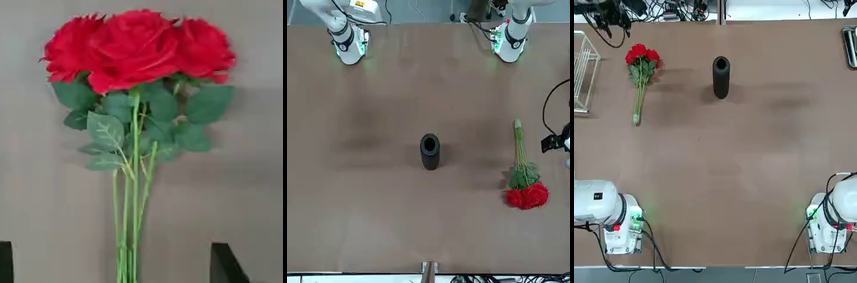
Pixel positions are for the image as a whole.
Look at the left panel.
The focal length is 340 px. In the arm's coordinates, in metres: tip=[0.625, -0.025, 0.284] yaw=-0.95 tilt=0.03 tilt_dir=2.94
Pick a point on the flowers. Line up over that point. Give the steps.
Flowers: pixel (134, 50)
Going straight down, the gripper lands at: (132, 148)
Error right in the image ~ 0.005 m
Error up in the image ~ 0.108 m
Image right, in the arm's axes = (cos(yaw), sin(yaw)) = (cos(-0.95), sin(-0.95)) = (0.582, -0.813)
Image up, in the arm's axes = (-sin(yaw), cos(yaw)) = (0.813, 0.582)
Move = error right * image right + error up * image up = 0.005 * (0.582, -0.813) + 0.108 * (0.813, 0.582) = (0.091, 0.059) m
Goal = tip + move = (0.625, -0.025) + (0.091, 0.059) = (0.716, 0.034) m
Length of the move = sqrt(0.091**2 + 0.059**2) = 0.108 m
Already lined up (within 0.02 m)? 0.108 >= 0.02, so no
